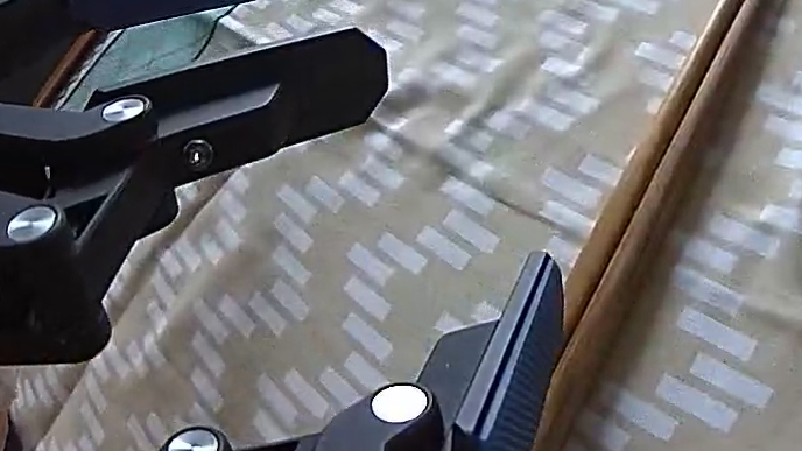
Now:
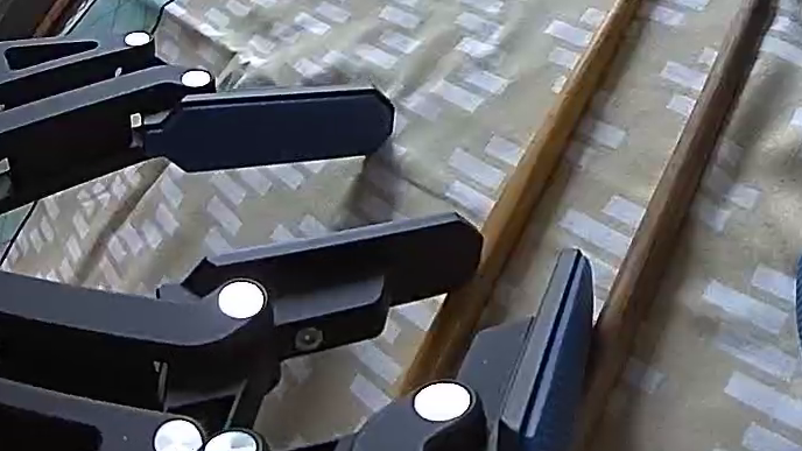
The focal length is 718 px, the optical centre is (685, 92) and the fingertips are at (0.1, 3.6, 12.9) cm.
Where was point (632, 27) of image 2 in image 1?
[723, 50]
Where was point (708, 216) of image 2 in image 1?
out of view
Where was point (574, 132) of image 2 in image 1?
[670, 152]
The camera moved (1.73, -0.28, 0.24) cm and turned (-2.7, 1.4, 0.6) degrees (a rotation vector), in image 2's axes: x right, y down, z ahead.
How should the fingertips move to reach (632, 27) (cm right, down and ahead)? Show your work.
Same point in image 1: (723, 50)
Lens distortion: small
Without the rotation = (723, 50) rotated by (2.7, -1.4, -0.6) degrees = (705, 16)
Disparity in x = 705 - 632 = 73 px
Pixels from centre = 705 - 685 = 20 px
Depth = (focal length * move right - pixels from centre * move ahead) / disparity = (718 * 1.73 - 20 * 0.24) / 73 = (1242.14 - 4.8) / 73 = 1237.34 / 73 = 16.9 cm
Right of the camera = (x - centre x) * depth / focal length = (632 - 685) * 16.9 / 718 = -1.2 cm
Down from the camera = (y - centre y) * depth / focal length = (27 - 92) * 16.9 / 718 = -1.5 cm
From the fingertips = (right, down, depth) - fingertips = (-1.2, -1.5, 16.9) - (0.1, 3.6, 12.9) = (-1.3, -5.1, 4.0) cm
Between the fingers? no
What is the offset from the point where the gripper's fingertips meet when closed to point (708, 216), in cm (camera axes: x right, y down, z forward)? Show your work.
Same point in image 1: out of view, so can't triangulate
Depth by eye ~ 13.9 cm
Right of the camera = (x - centre x) * depth / focal length = (708 - 685) * 13.9 / 718 = 0.4 cm
Down from the camera = (y - centre y) * depth / focal length = (216 - 92) * 13.9 / 718 = 2.4 cm
From the fingertips = (right, down, depth) - fingertips = (0.4, 2.4, 13.9) - (0.1, 3.6, 12.9) = (0.3, -1.2, 1.0) cm
Between the fingers? maybe
